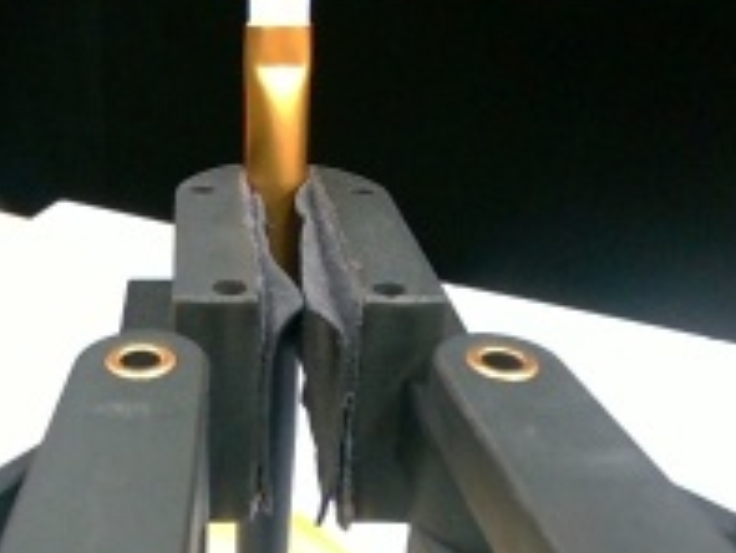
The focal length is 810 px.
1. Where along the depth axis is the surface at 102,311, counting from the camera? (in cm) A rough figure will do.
40 centimeters
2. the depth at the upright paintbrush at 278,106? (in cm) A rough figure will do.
11 centimeters
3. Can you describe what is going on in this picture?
A dark grey two-jawed gripper holds a slim, upright object with a shiny gold section and a white tip, which looks like a paintbrush. Behind it are a bright white surface and a very dark background.
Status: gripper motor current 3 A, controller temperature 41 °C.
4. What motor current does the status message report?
The reported gripper motor current is 3 A.
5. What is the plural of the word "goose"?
The plural of "goose" is "geese".
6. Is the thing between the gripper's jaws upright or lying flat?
Upright
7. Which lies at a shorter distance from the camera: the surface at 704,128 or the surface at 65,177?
the surface at 704,128
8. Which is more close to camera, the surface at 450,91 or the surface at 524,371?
the surface at 524,371
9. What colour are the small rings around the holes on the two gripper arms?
The rings are a coppery gold colour.
